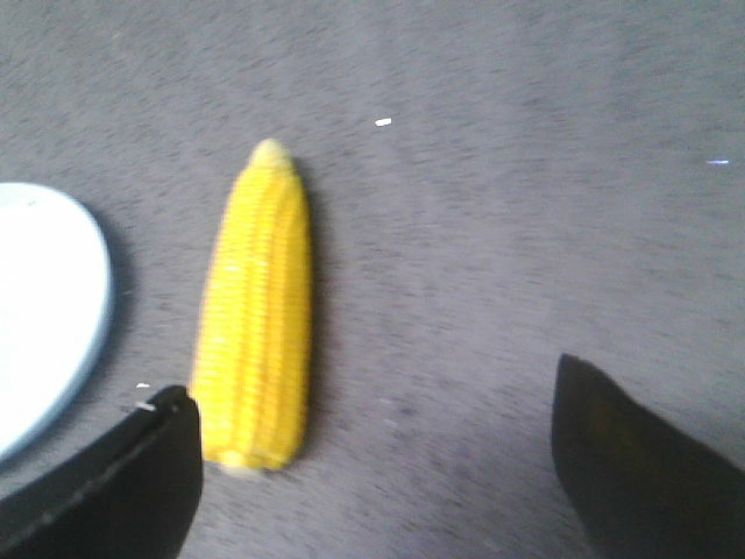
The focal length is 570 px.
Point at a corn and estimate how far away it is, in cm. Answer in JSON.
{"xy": [249, 379], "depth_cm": 24.7}
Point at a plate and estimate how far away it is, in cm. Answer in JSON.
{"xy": [55, 264], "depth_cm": 34.4}
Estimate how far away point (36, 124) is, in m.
0.418
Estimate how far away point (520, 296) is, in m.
0.296
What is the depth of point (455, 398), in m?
0.275
